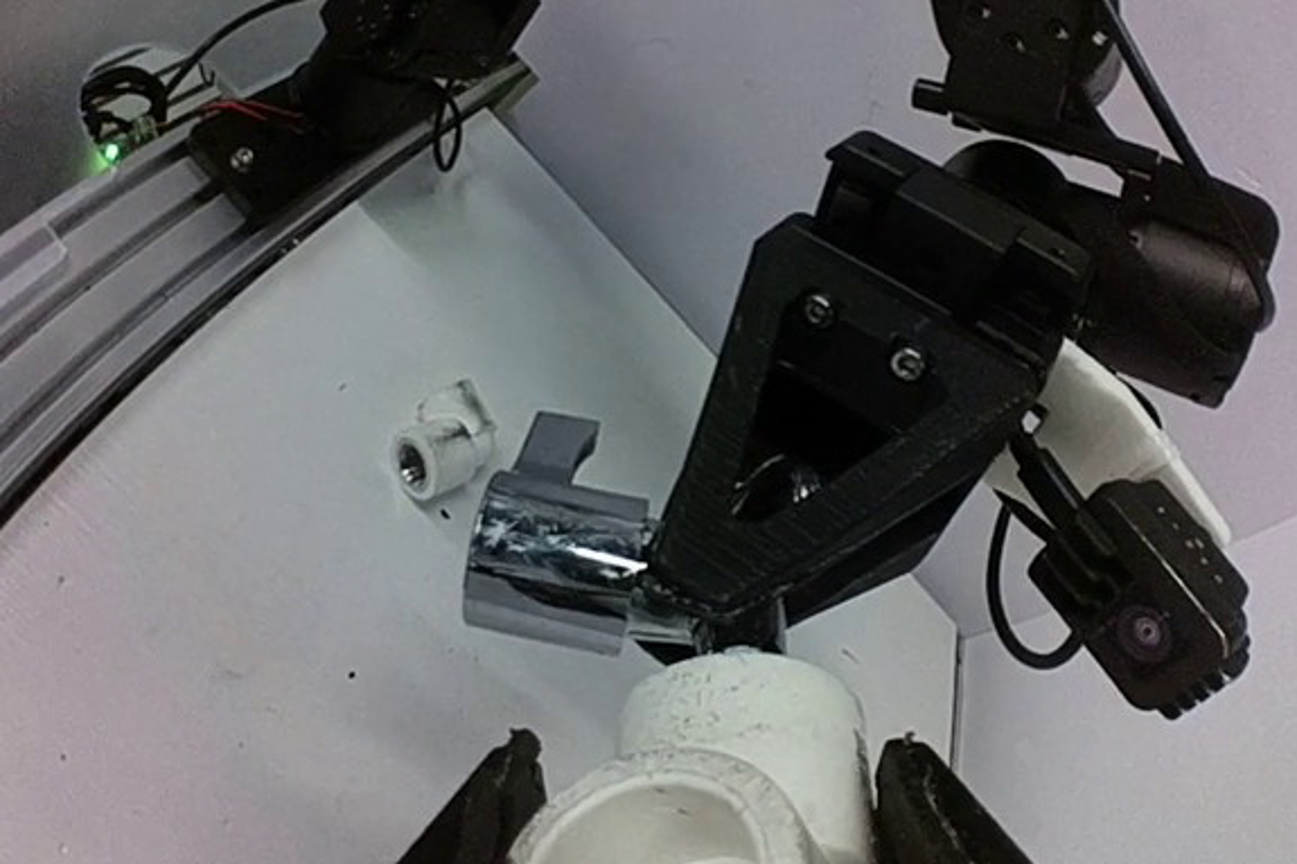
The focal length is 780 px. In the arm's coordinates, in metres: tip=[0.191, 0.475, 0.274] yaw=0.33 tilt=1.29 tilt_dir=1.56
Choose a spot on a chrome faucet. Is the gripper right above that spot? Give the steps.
Chrome faucet: at (546, 569)
Going straight down, the gripper lands at: (722, 782)
Offset right in the picture ~ -0.011 m
Offset up in the picture ~ 0.036 m
Picture right, in the arm's axes = (cos(yaw), sin(yaw)) = (cos(0.33), sin(0.33)) = (0.946, 0.324)
Picture up, in the arm's axes = (-sin(yaw), cos(yaw)) = (-0.324, 0.946)
Move = offset right * picture right + offset up * picture up = -0.011 * (0.946, 0.324) + 0.036 * (-0.324, 0.946) = (-0.022, 0.030) m
New position = tip + move = (0.191, 0.475) + (-0.022, 0.030) = (0.169, 0.505) m
Length of the move = sqrt((-0.022)**2 + 0.030**2) = 0.037 m
Lined up (within 0.02 m)? 0.037 >= 0.02, so no
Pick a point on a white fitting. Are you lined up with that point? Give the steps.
White fitting: at (722, 801)
Going straight down, the gripper lands at: (722, 782)
Offset right in the picture ~ -0.015 m
Offset up in the picture ~ -0.006 m
Picture right, in the arm's axes = (cos(yaw), sin(yaw)) = (cos(0.33), sin(0.33)) = (0.946, 0.324)
Picture up, in the arm's axes = (-sin(yaw), cos(yaw)) = (-0.324, 0.946)
Move = offset right * picture right + offset up * picture up = -0.015 * (0.946, 0.324) + (-0.006) * (-0.324, 0.946) = (-0.012, -0.011) m
New position = tip + move = (0.191, 0.475) + (-0.012, -0.011) = (0.179, 0.464) m
Length of the move = sqrt((-0.012)**2 + (-0.011)**2) = 0.016 m
Lined up (within 0.02 m)? 0.016 < 0.02, so yes
